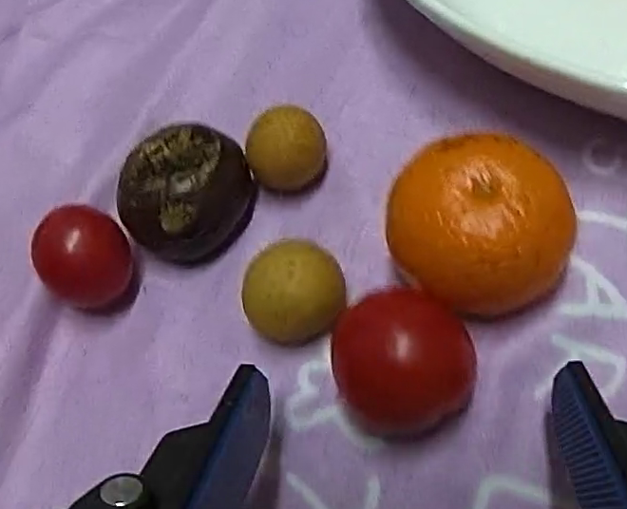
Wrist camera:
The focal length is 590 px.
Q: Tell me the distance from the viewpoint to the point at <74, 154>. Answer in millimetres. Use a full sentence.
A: In this image, the depth of the point at <74, 154> is roughly 206 millimeters.
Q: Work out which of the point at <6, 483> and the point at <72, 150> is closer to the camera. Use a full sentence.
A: The point at <6, 483> and the point at <72, 150> differ in depth, and the closer of them is the point at <6, 483>.
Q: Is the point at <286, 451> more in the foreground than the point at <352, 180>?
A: Yep
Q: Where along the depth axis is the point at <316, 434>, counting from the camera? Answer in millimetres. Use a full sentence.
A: The point at <316, 434> is at a depth of 137 millimeters.
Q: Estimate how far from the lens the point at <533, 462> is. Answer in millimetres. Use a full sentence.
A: In this image, the depth of the point at <533, 462> is roughly 120 millimeters.
